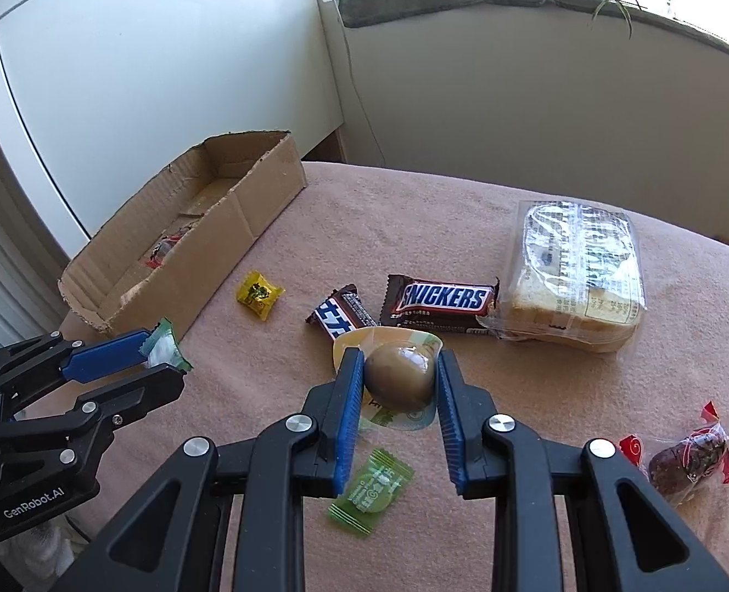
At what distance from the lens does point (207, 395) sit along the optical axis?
208 millimetres

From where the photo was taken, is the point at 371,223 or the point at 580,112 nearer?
the point at 371,223

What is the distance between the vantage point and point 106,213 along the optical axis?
1.153 ft

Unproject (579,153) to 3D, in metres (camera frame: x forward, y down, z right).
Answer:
(0.524, -0.277, 0.421)

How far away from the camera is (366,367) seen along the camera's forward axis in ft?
0.386

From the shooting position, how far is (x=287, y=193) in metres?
0.322

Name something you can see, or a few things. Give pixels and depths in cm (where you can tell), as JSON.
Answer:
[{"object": "bread pack", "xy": [579, 283], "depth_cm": 15.5}, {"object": "packed brown egg", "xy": [399, 375], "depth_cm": 11.2}, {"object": "box", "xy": [217, 251], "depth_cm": 25.6}, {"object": "green candy", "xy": [165, 348], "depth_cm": 15.1}, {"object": "red-wrapped snack", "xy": [687, 457]}]

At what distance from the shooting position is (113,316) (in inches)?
7.16

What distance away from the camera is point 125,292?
0.284 m

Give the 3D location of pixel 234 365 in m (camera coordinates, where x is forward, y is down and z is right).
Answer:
(0.222, 0.049, -0.092)

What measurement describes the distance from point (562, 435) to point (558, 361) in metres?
0.047

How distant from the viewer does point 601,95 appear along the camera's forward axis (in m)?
0.417

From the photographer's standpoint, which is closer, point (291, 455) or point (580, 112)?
point (291, 455)

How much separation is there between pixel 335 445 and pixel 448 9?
684 millimetres

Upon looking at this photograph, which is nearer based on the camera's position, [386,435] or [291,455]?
[291,455]

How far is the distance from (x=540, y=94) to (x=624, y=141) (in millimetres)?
193

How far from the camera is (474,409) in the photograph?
3.40 inches

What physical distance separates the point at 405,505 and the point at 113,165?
1.612 feet
